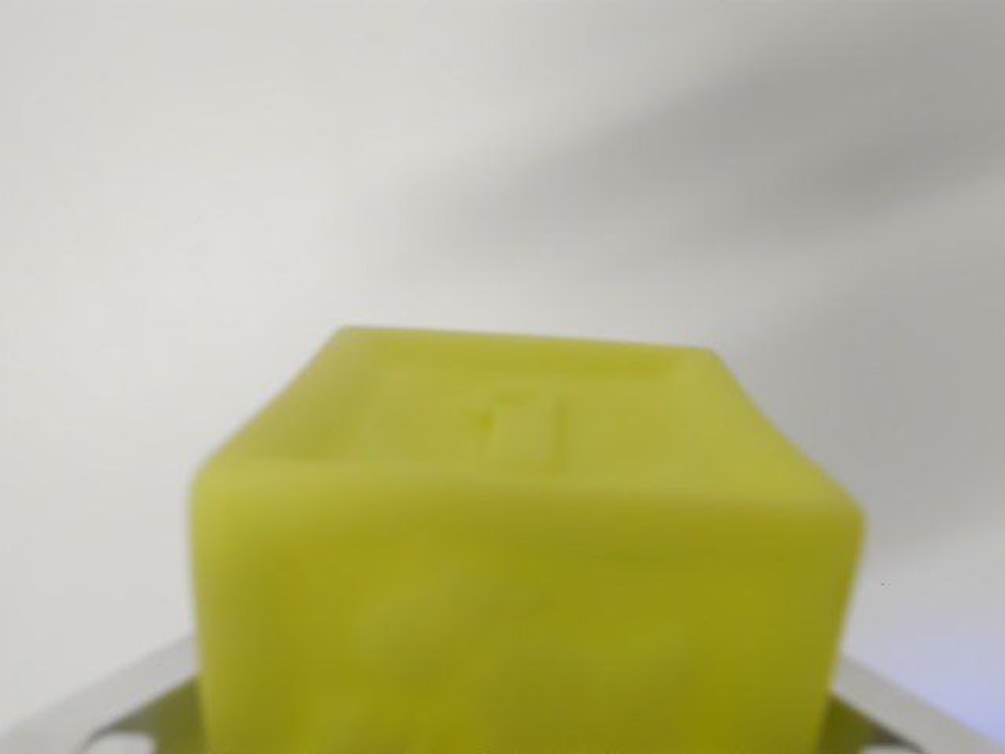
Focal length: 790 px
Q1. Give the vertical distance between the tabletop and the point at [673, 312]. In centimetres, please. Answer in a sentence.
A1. The point at [673, 312] is 0.0 centimetres above the tabletop.

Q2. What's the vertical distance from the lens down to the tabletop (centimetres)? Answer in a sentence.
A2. The lens's height over the tabletop is 36.1 centimetres.

